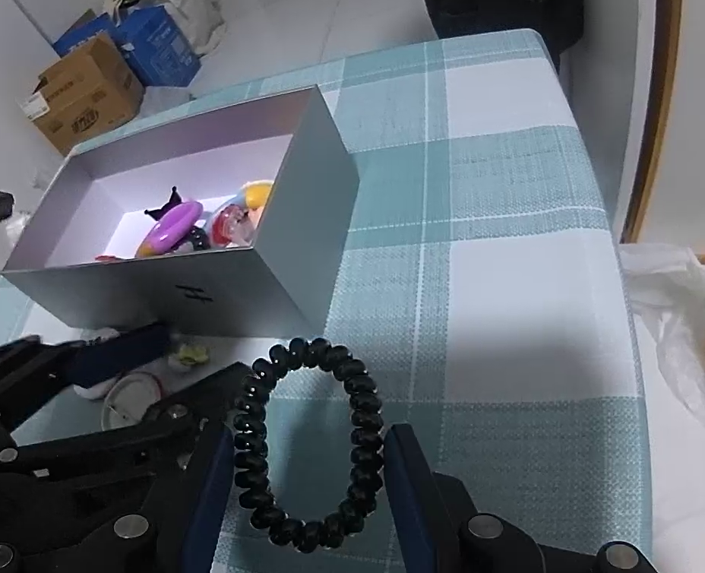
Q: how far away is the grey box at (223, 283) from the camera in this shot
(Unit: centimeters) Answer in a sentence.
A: The scene depth at the grey box at (223, 283) is 17.1 cm.
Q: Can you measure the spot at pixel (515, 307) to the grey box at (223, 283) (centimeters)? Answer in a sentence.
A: Measured in 3D, the distance from the spot at pixel (515, 307) to the grey box at (223, 283) is 11.4 cm.
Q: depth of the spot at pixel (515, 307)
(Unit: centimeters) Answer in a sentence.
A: The distance from the camera to the spot at pixel (515, 307) is 17.9 cm.
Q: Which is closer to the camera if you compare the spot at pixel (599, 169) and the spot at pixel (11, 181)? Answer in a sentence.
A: Comparing how far the spot at pixel (599, 169) and the spot at pixel (11, 181) are from the camera, the nearer is the spot at pixel (599, 169).
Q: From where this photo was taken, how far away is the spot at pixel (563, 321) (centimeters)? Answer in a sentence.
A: From the lens, the spot at pixel (563, 321) is about 16.9 cm away.
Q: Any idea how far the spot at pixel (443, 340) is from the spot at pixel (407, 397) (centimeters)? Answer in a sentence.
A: Measured in 3D, the distance from the spot at pixel (443, 340) to the spot at pixel (407, 397) is 2.7 cm.
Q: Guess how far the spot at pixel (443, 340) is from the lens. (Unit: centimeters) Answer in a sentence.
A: Relative to the camera, the spot at pixel (443, 340) sits at a depth of 18.2 cm.
